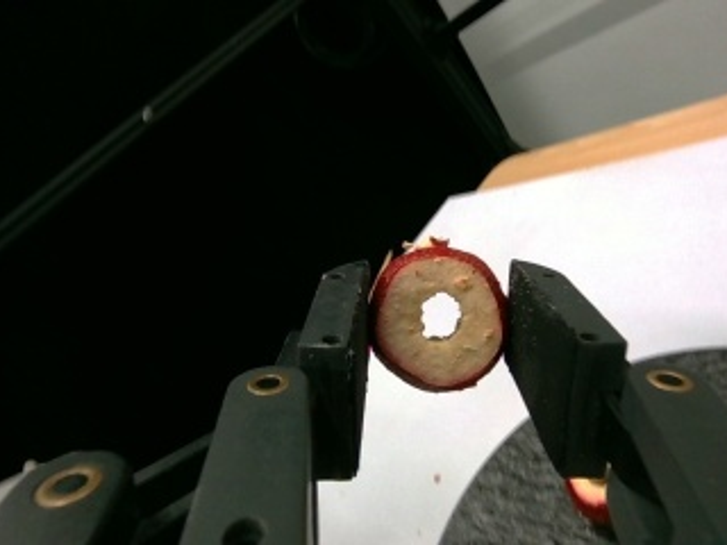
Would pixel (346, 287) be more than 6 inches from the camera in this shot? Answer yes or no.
No
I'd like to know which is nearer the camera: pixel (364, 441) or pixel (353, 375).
Pixel (353, 375)
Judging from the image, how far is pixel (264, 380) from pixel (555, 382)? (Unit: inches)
1.8 inches
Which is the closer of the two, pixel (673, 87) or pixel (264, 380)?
Pixel (264, 380)
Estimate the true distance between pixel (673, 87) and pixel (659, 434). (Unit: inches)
65.8 inches
